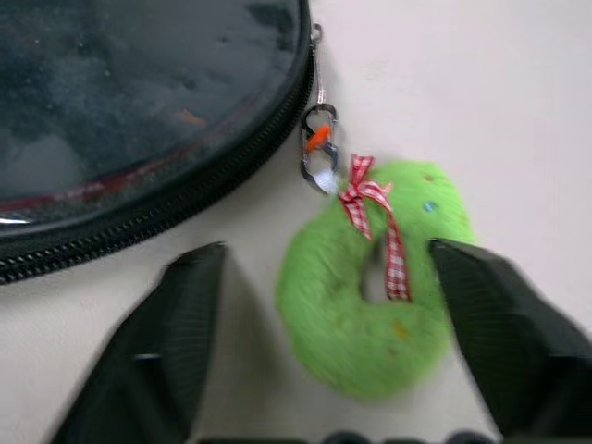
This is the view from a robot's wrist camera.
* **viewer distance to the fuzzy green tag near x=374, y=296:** 4 inches
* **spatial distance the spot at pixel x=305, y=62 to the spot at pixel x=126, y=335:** 4 inches
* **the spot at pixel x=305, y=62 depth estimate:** 5 inches
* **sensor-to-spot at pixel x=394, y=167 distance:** 5 inches
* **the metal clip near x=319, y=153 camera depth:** 5 inches
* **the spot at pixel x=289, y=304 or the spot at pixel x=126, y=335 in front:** the spot at pixel x=126, y=335
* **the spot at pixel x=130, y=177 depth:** 4 inches
